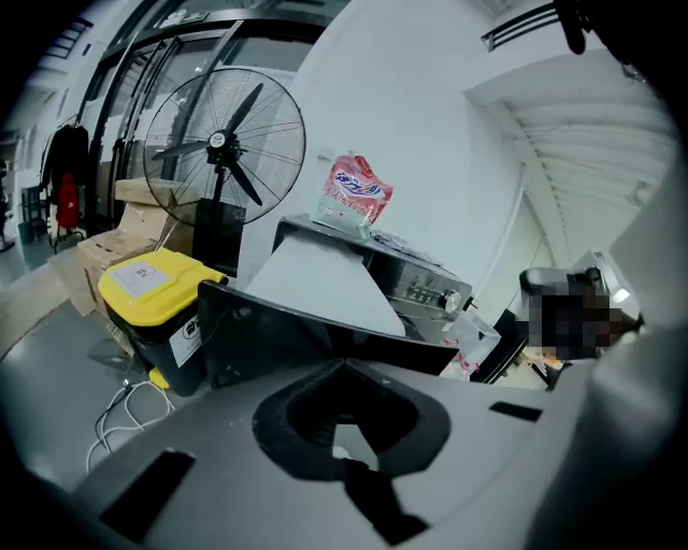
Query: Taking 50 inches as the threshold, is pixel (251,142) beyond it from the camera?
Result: no
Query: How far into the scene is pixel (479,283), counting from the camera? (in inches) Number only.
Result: 58.7
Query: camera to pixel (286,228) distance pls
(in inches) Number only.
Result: 12.5
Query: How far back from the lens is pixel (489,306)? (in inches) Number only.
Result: 65.9
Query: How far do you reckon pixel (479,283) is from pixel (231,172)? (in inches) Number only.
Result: 90.3
